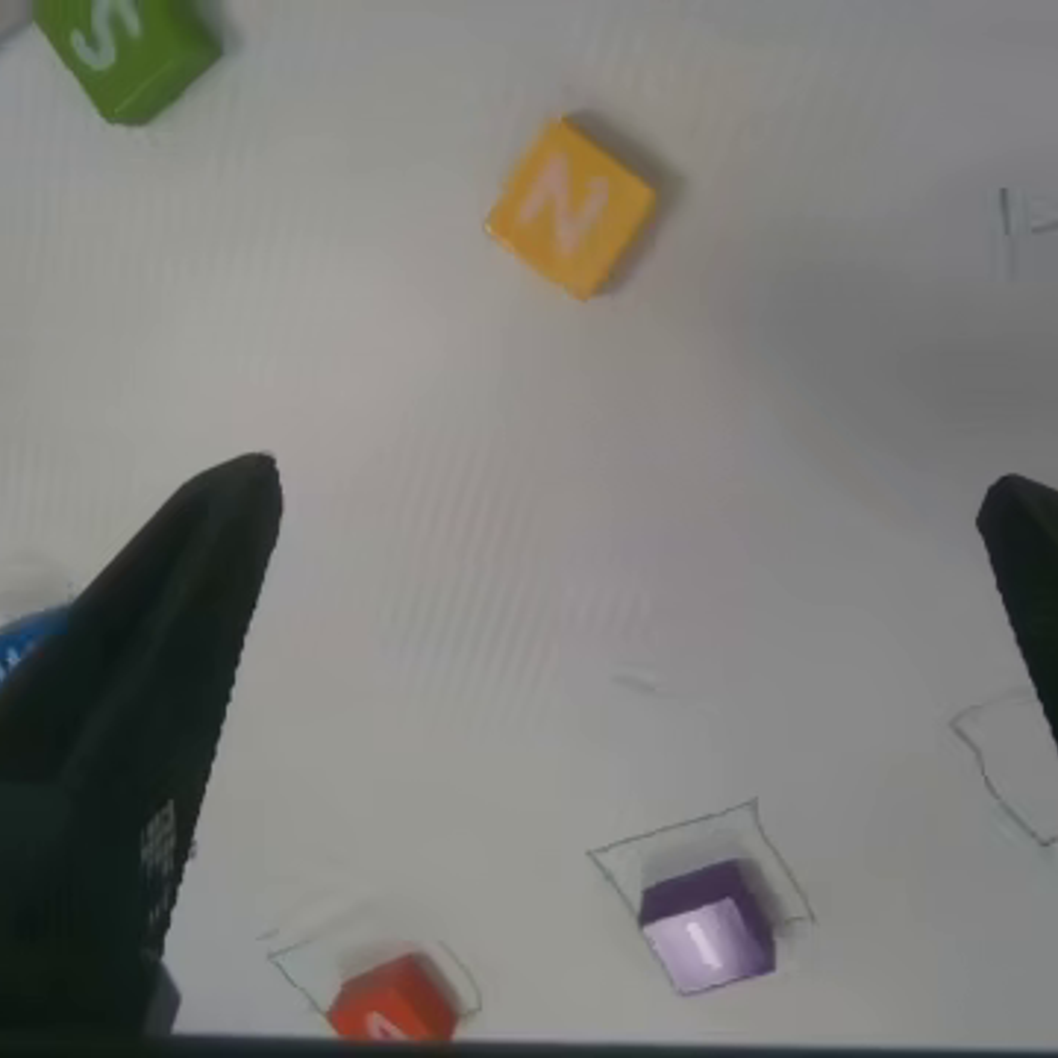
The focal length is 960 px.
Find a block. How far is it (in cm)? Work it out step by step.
Location: (571, 210)
Opposite edges: (531, 267), (610, 154)
Size in pixels = √((610 − 531)² + (267 − 154)²) = 138 px
True size ≈ 3.0 cm
Depth = focal length × true size / size in pixels = 960 × 3.0 / 138 = 20.9 cm
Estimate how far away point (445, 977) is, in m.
0.312
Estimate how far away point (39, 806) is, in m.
0.074
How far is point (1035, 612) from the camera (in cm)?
11.1
